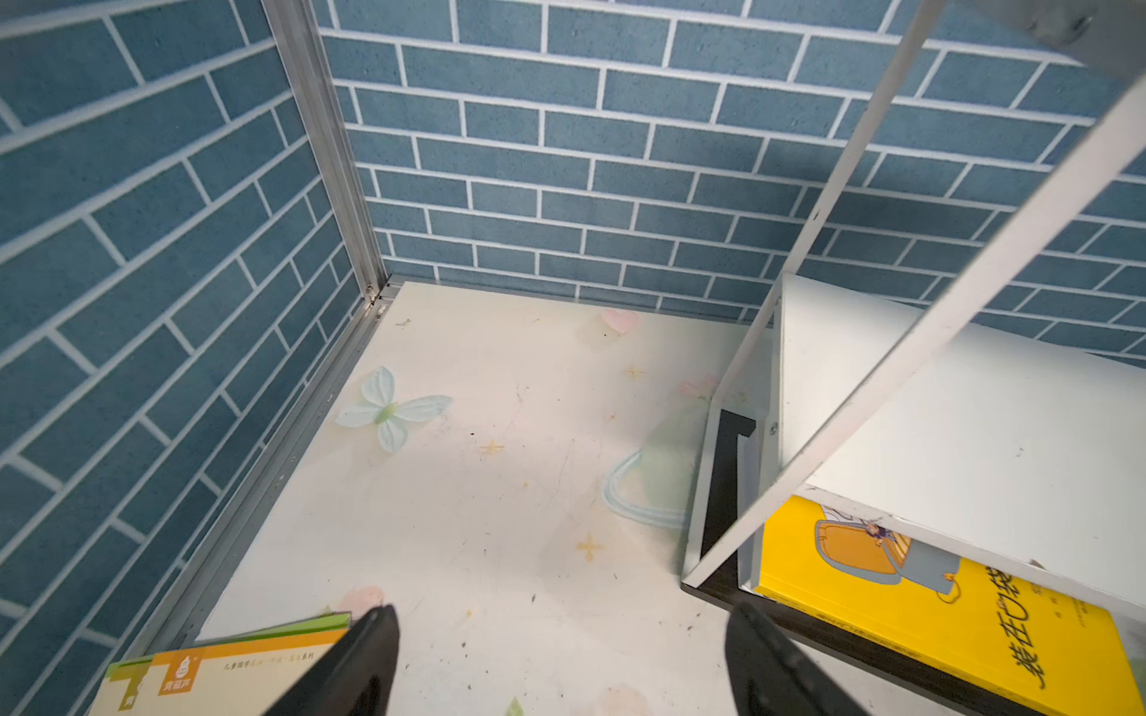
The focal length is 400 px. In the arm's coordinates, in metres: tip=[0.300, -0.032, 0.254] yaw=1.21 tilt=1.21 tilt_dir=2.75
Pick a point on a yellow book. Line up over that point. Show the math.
Yellow book: pixel (1020, 639)
Where the gripper would land: below the image
Error right in the image ≈ 0.303 m
Error up in the image ≈ 0.032 m
Image right, in the arm's axes = (cos(yaw), sin(yaw)) = (cos(1.21), sin(1.21)) = (0.353, 0.936)
Image up, in the arm's axes = (-sin(yaw), cos(yaw)) = (-0.936, 0.353)
Move = error right × image right + error up × image up = 0.303 × (0.353, 0.936) + 0.032 × (-0.936, 0.353) = (0.077, 0.295) m
Goal = tip + move = (0.300, -0.032) + (0.077, 0.295) = (0.377, 0.263) m
Length of the move = √(0.077² + 0.295²) = 0.305 m
Already lined up (within 0.02 m)? 0.305 ≥ 0.02, so no
